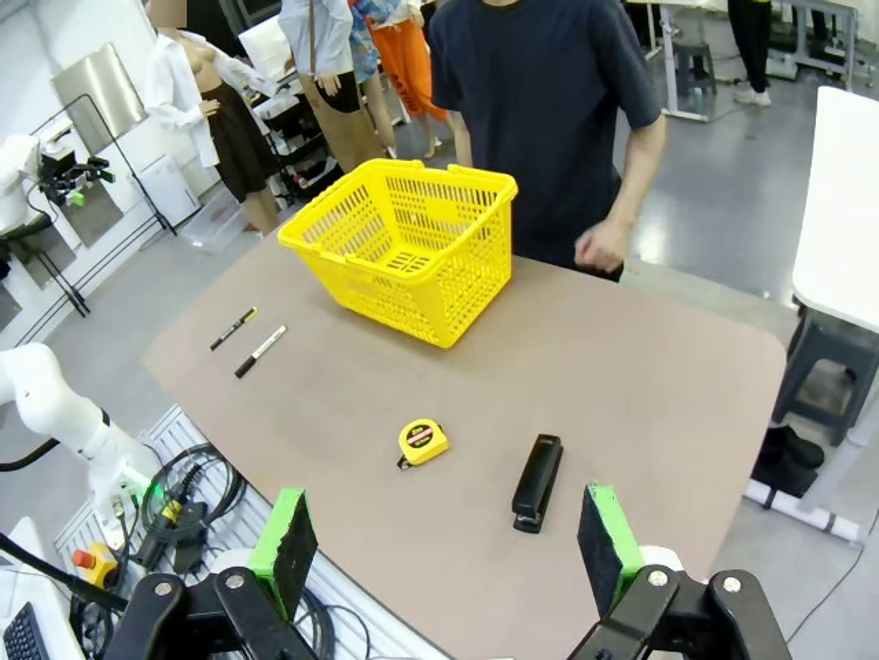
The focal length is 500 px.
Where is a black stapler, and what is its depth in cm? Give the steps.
Position in the image: (539, 475)
Edges: (520, 478), (552, 487)
Size in pixels = √((552 - 520)² + (487 - 478)²) = 33 px
True size ≈ 3.9 cm
Distance = focal length × true size / size in pixels = 500 × 3.9 / 33 = 59.1 cm
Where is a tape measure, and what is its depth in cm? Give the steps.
Position in the image: (422, 439)
Edges: (402, 450), (441, 430)
Size in pixels = √((441 - 402)² + (450 - 430)²) = 44 px
True size ≈ 5.9 cm
Distance = focal length × true size / size in pixels = 500 × 5.9 / 44 = 67.0 cm
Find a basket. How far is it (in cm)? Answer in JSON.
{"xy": [404, 241], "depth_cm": 99.2}
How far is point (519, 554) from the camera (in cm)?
54.3
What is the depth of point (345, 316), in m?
0.920
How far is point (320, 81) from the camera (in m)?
1.917
